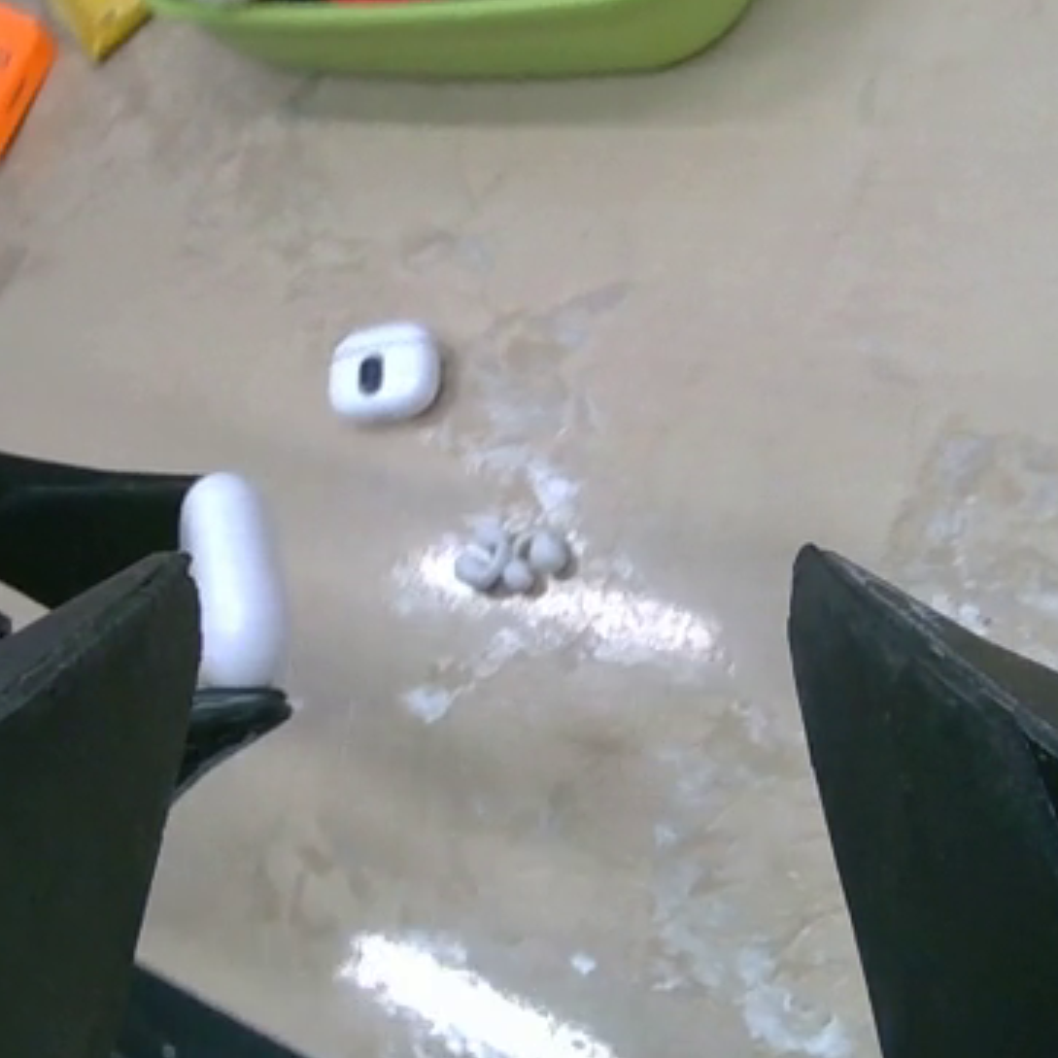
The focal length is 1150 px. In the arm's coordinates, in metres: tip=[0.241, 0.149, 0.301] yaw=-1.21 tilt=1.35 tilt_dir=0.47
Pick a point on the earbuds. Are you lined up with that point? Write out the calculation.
Earbuds: pixel (514, 561)
Spot straight below the gripper: (851, 827)
Error right in the picture ≈ -0.119 m
Error up in the picture ≈ 0.109 m
Picture right, in the arm's axes = (cos(yaw), sin(yaw)) = (cos(-1.21), sin(-1.21)) = (0.353, -0.936)
Picture up, in the arm's axes = (-sin(yaw), cos(yaw)) = (0.936, 0.353)
Move = error right * picture right + error up * picture up = -0.119 * (0.353, -0.936) + 0.109 * (0.936, 0.353) = (0.060, 0.150) m
Goal = tip + move = (0.241, 0.149) + (0.060, 0.150) = (0.301, 0.299) m
Length of the move = sqrt(0.060^2 + 0.150^2) = 0.162 m
Lined up (within 0.02 m)? 0.162 >= 0.02, so no
